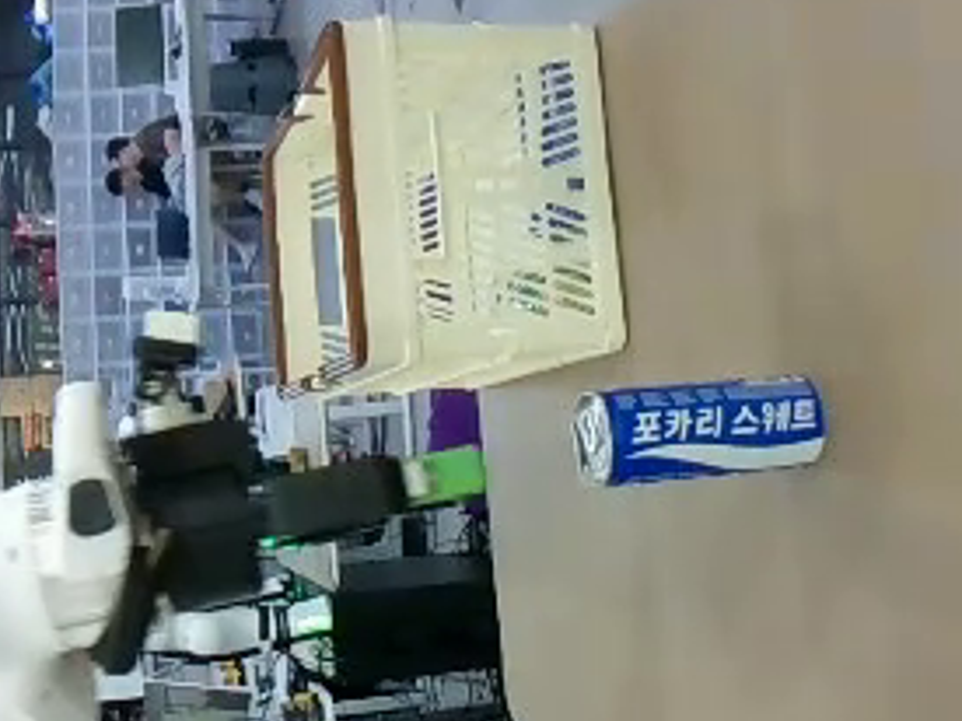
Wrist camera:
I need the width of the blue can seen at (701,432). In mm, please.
50 millimeters

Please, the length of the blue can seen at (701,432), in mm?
140 millimeters

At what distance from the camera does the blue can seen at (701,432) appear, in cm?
65.7 centimeters

